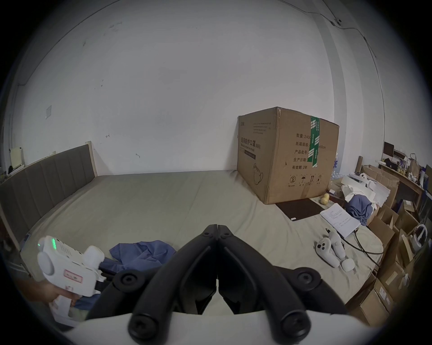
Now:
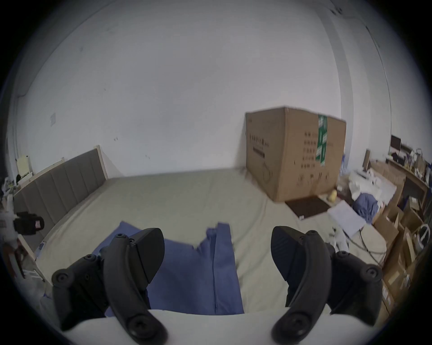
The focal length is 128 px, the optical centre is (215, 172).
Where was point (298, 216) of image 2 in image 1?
[290, 218]
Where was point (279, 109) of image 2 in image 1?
[271, 110]
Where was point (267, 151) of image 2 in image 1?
[258, 152]
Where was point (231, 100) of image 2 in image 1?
[224, 103]
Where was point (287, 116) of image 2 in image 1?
[279, 116]
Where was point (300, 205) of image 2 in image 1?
[291, 207]
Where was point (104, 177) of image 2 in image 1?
[93, 173]
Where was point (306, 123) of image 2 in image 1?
[298, 124]
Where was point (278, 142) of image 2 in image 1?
[269, 142]
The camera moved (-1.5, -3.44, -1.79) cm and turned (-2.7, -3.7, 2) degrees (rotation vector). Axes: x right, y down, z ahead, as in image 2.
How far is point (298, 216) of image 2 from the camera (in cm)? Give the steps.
Match in image 1: (290, 218)
Lens distortion: too large to triangulate
Depth: about 51.7 cm
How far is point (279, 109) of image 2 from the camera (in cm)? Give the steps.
Match in image 1: (271, 110)
Lens distortion: too large to triangulate
Depth: about 51.0 cm
